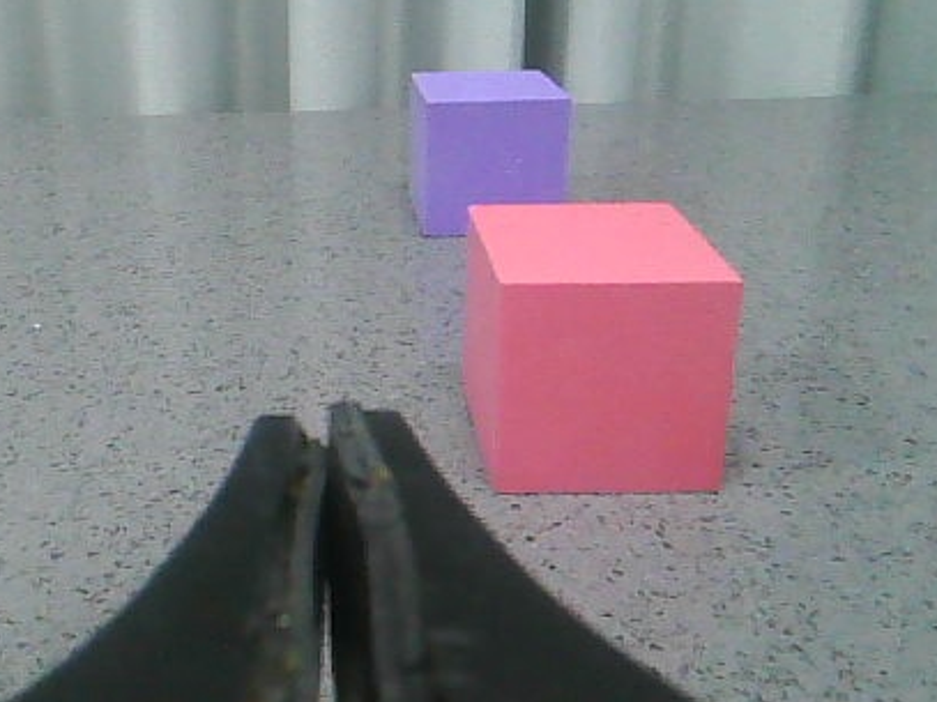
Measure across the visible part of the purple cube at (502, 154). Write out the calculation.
Real size ≈ 6.4 cm
Edge pixels: (413, 154), (567, 154)
Apparent size = 567 − 413 = 154 px
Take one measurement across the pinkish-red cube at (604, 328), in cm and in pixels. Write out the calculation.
Real size ≈ 8.1 cm
Edge pixels: (604, 203), (604, 491)
Apparent size = 491 − 203 = 288 px
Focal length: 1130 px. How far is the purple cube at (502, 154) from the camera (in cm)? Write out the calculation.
Distance from the camera = focal length × real size ÷ apparent size = 1130 × 6.4 ÷ 154 = 47.0 cm
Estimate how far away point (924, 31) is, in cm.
72.0
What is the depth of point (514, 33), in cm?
69.4
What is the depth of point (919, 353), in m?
0.371
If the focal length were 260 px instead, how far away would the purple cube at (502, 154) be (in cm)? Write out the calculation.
Distance from the camera = focal length × real size ÷ apparent size = 260 × 6.4 ÷ 154 = 10.8 cm
